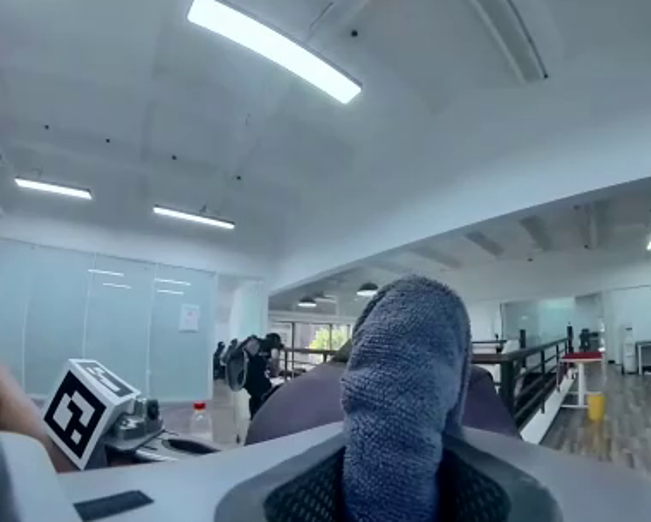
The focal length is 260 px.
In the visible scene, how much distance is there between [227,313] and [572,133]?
18.848ft

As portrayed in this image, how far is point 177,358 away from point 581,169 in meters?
6.02

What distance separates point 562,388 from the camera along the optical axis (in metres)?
2.73

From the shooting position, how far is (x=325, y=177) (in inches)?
164.72

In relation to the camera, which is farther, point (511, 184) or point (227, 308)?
point (227, 308)

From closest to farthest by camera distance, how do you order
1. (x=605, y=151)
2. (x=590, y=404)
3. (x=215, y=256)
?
(x=605, y=151), (x=590, y=404), (x=215, y=256)

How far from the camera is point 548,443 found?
151.2 cm

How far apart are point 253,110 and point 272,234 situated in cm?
293.8

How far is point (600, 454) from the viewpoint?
102.0 cm

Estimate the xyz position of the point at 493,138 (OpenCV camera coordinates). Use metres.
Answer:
(1.523, -1.237, 2.046)

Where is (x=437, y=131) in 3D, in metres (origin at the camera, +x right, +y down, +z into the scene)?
(1.174, -1.498, 2.613)

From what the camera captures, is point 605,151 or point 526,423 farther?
point 526,423

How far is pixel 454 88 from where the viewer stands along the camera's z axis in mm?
2272

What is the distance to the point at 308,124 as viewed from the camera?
10.590 feet

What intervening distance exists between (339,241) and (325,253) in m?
0.35

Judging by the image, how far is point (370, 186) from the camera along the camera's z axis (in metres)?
3.41

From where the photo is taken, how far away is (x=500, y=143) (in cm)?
198.1

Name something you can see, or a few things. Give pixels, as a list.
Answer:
- cloth [404,371]
